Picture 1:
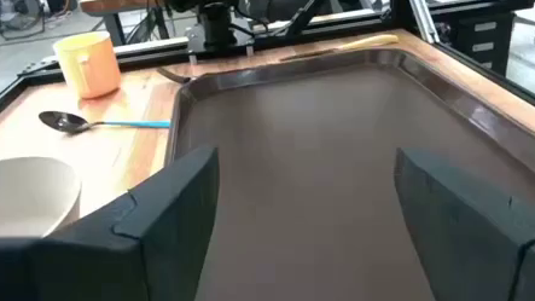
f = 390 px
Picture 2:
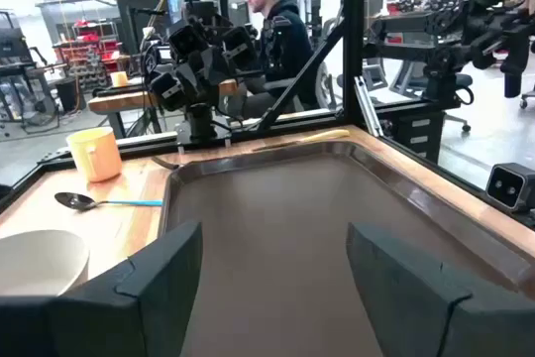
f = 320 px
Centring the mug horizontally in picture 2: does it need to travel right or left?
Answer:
right
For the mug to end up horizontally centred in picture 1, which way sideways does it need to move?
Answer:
right
